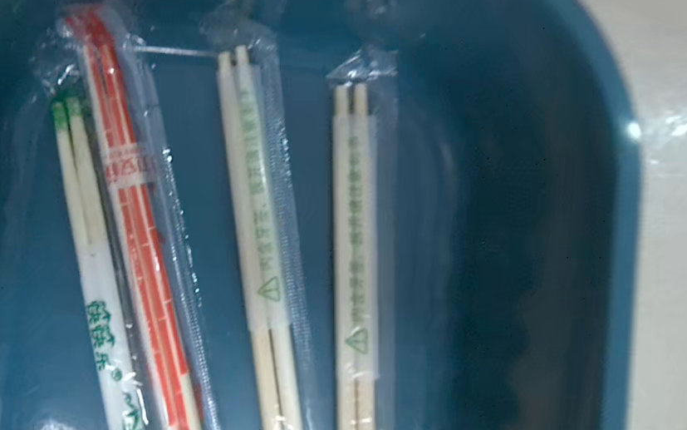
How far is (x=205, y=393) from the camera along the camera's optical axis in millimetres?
168

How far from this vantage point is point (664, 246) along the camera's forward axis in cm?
19.1

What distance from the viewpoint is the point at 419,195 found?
0.177 meters

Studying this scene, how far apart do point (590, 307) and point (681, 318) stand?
0.305ft

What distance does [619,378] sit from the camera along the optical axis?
115 mm

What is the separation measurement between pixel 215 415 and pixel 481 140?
110mm

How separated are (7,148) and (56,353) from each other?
6.0 centimetres

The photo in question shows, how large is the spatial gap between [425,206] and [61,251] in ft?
0.368

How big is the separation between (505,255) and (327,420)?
0.071 metres

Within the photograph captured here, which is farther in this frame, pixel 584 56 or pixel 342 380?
pixel 342 380

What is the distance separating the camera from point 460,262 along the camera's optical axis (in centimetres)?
17.4

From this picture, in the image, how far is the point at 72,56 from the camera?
0.158 m

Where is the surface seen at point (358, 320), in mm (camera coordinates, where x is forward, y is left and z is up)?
(175, -3, -30)

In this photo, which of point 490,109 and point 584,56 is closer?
point 584,56

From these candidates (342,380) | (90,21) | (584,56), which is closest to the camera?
(584,56)

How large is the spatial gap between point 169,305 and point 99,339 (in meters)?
0.023

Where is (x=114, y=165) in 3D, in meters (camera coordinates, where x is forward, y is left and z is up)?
(0.163, 0.071, 0.014)

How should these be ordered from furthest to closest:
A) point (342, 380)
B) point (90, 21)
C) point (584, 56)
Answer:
point (342, 380) > point (90, 21) > point (584, 56)

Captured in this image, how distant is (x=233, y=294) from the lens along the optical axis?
0.170 m

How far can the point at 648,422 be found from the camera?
0.191 metres

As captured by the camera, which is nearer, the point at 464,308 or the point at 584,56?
the point at 584,56

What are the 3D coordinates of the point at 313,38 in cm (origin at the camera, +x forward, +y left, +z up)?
(16.6, 1.0, 5.0)

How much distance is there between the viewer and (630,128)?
0.114m
